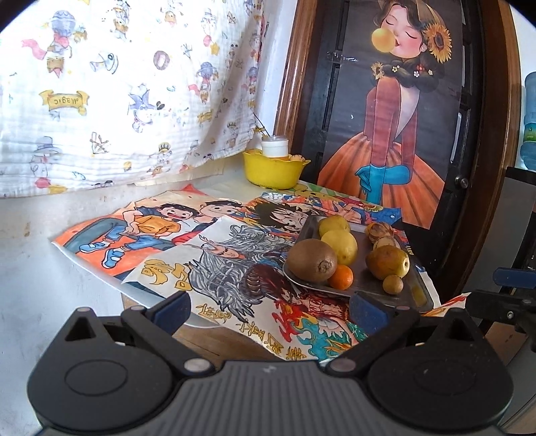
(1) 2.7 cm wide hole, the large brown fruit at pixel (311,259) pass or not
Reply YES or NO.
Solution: NO
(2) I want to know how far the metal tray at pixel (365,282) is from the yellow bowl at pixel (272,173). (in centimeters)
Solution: 46.4
